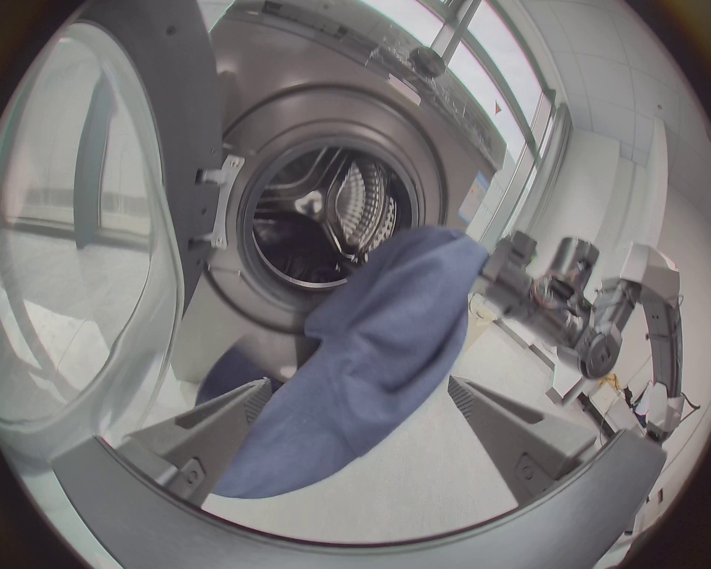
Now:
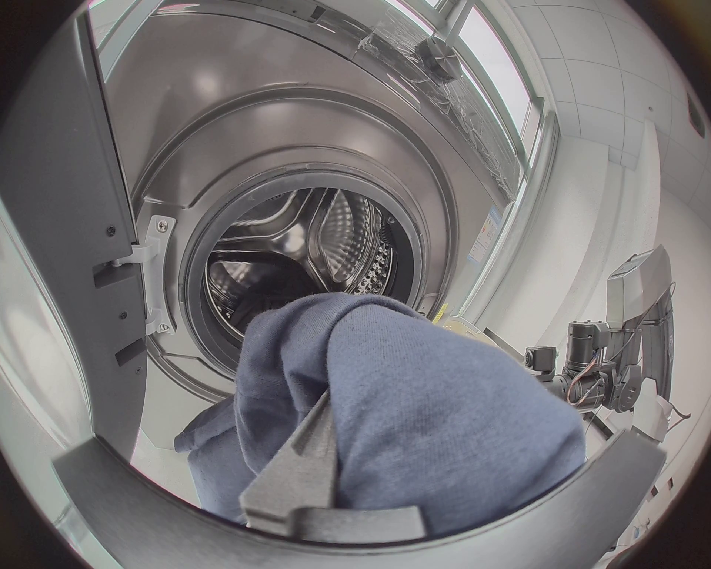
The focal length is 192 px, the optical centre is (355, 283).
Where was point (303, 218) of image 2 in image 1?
[322, 185]
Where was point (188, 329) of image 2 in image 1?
[239, 245]
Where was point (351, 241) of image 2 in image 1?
[363, 206]
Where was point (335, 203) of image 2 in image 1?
[349, 174]
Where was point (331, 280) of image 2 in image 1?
[345, 244]
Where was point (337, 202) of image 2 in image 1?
[351, 173]
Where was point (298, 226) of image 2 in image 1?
[318, 192]
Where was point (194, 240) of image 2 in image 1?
[259, 174]
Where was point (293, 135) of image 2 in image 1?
[329, 113]
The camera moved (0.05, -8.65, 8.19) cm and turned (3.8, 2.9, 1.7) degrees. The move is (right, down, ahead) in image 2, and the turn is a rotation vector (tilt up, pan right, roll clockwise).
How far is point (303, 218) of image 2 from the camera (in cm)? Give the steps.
Same point in image 1: (322, 185)
Lens distortion: too large to triangulate
Depth by eye ≈ 43.7 cm
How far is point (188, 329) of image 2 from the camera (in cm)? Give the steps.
Same point in image 1: (239, 245)
Lens distortion: too large to triangulate
Depth by eye ≈ 16.9 cm
